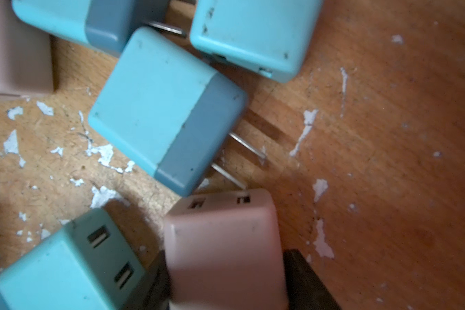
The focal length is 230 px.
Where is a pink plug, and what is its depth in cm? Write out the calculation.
Pixel: (222, 234)
Endpoints: (169, 275), (283, 264)
Size in pixels = √((283 - 169)² + (275 - 264)²) = 115 px
Actual size ≈ 3.9 cm
Depth = focal length × actual size / size in pixels = 230 × 3.9 / 115 = 7.8 cm
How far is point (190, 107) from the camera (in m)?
0.078
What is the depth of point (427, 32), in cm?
9.6
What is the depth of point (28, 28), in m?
0.094
